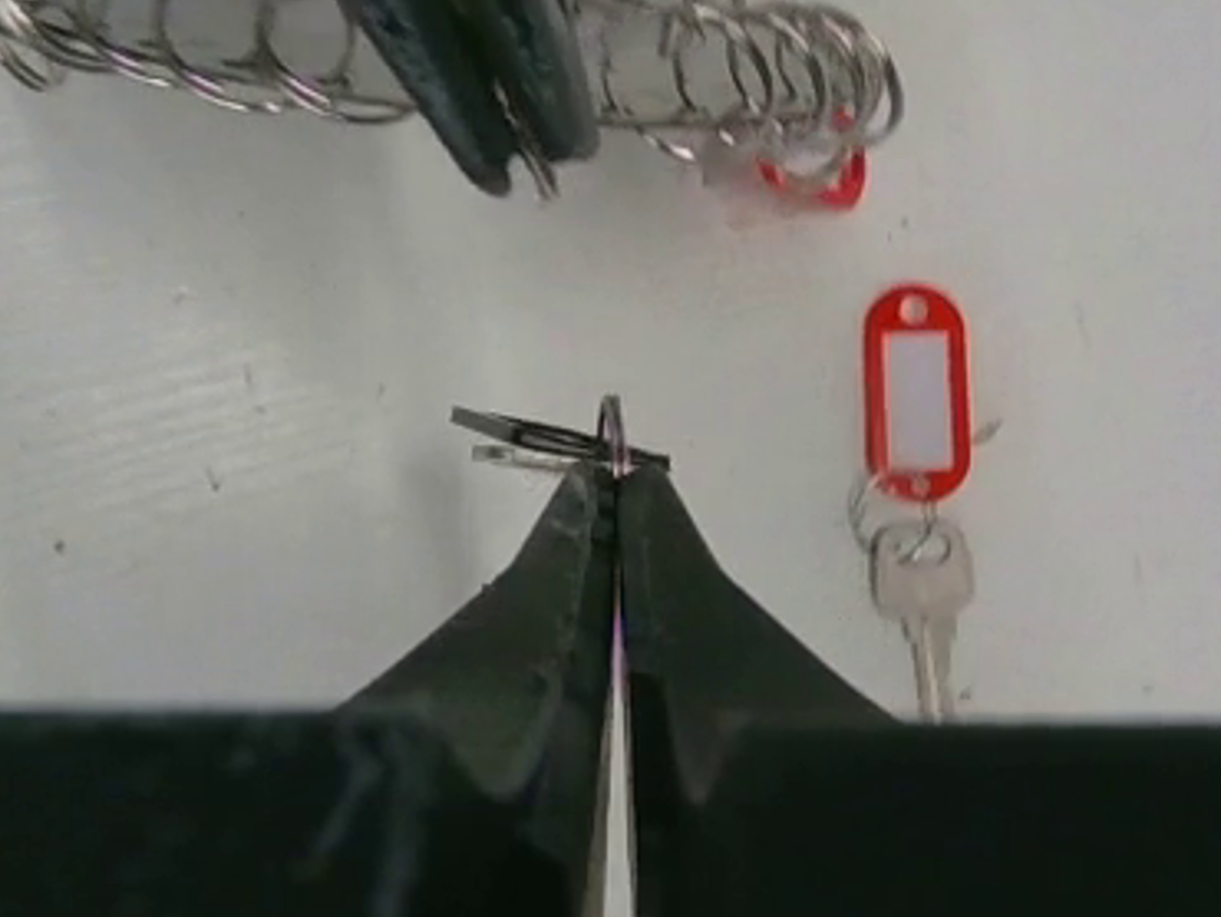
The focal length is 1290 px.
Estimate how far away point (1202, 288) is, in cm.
31.8
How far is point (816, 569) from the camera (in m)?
0.277
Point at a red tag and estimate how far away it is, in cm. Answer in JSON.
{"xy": [915, 361], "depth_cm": 29.0}
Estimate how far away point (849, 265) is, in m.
0.291
